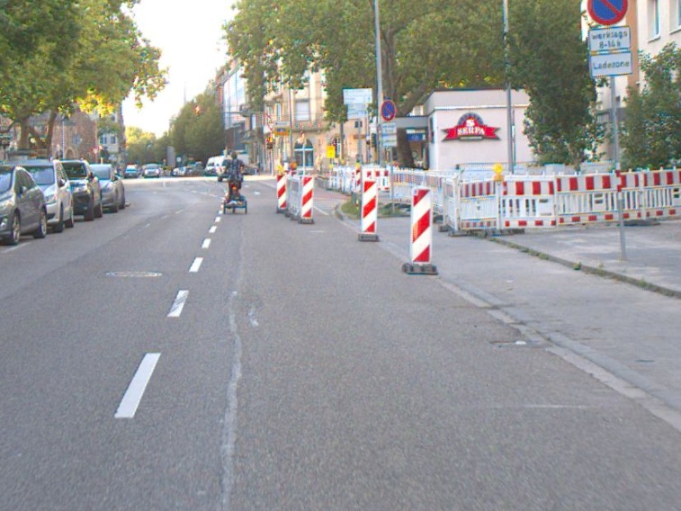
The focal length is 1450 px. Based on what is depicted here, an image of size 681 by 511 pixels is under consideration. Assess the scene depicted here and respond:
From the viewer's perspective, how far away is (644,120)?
33.5 meters

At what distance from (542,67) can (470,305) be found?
89.8 ft

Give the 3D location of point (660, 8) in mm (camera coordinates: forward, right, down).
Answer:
(43666, 9584, -7051)

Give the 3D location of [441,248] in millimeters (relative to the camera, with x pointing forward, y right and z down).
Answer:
(25771, 1771, -118)

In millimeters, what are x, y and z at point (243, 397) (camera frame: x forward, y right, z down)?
(9470, -630, 875)

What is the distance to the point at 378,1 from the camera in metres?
73.8

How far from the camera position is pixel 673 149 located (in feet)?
113

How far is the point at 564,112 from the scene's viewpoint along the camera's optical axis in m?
42.9

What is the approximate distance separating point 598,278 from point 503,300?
8.52 ft

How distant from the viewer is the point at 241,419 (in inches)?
344

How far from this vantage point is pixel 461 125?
68060 millimetres

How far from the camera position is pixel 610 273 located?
18976 millimetres

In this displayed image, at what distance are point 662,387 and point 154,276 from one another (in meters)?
10.6

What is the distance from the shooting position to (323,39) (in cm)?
7597

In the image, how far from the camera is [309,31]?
244 feet
